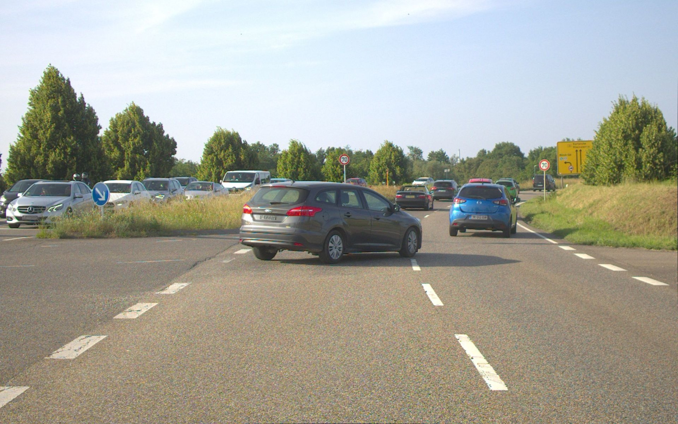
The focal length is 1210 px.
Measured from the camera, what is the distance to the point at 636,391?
9.05 metres

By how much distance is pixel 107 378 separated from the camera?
936 cm

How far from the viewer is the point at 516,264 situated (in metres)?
22.7

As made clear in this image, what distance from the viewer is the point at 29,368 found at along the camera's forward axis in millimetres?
9783

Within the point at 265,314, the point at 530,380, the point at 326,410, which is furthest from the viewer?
the point at 265,314

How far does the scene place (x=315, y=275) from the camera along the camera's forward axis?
64.2 feet

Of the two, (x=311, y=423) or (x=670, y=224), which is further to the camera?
(x=670, y=224)

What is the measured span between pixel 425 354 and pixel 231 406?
296 centimetres

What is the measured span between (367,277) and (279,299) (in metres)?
3.93

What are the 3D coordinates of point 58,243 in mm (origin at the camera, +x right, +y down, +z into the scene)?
(-6289, 814, 27326)

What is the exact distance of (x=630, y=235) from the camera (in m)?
30.9

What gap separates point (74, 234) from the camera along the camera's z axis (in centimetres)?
2955

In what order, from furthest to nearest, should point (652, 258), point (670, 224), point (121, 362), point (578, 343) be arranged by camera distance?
1. point (670, 224)
2. point (652, 258)
3. point (578, 343)
4. point (121, 362)

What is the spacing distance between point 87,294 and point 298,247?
5784 millimetres

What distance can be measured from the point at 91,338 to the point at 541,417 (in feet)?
17.0

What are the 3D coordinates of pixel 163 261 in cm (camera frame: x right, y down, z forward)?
(-321, 99, 2245)

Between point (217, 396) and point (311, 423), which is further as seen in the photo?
point (217, 396)

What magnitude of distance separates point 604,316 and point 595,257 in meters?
10.9

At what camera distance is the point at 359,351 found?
1090 cm

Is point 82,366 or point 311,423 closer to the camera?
point 311,423

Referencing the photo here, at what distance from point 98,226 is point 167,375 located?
21101mm

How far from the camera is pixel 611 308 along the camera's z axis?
15.0m

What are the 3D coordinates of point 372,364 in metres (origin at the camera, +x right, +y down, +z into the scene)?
(0.30, 1.30, 10.17)
